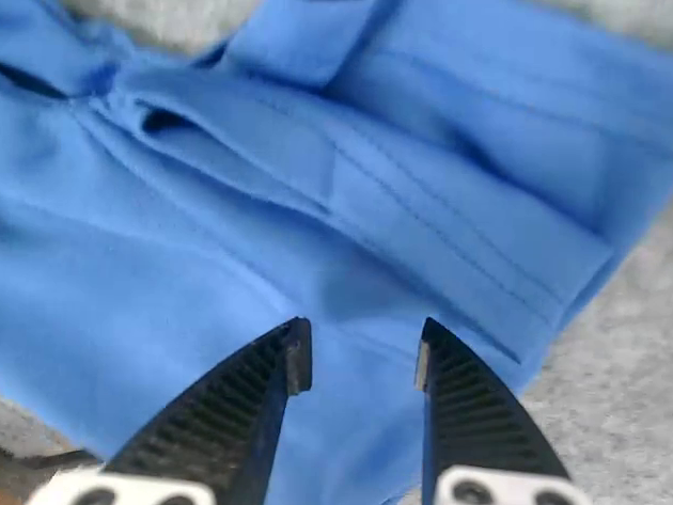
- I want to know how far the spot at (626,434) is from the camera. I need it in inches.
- Depth: 6.6 inches.
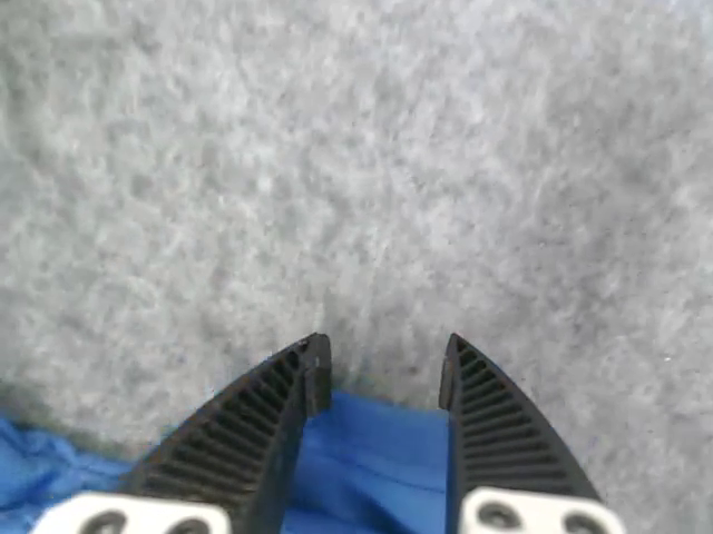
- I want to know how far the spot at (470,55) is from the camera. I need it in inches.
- Depth: 5.0 inches.
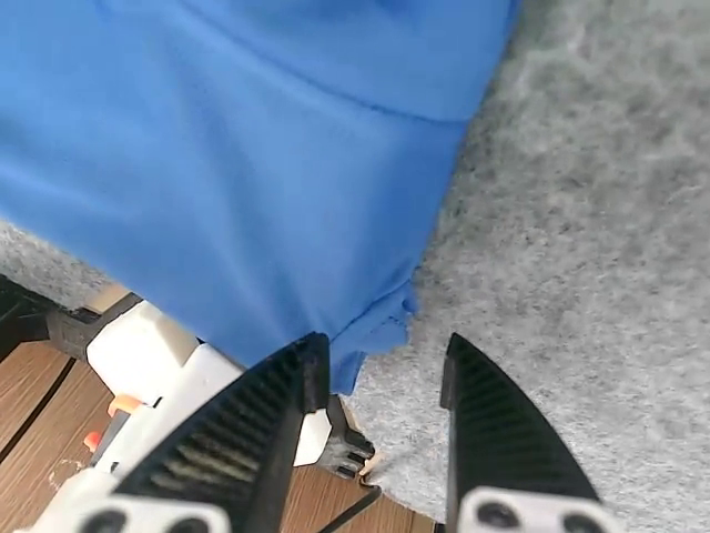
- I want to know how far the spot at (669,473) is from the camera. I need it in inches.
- Depth: 7.0 inches.
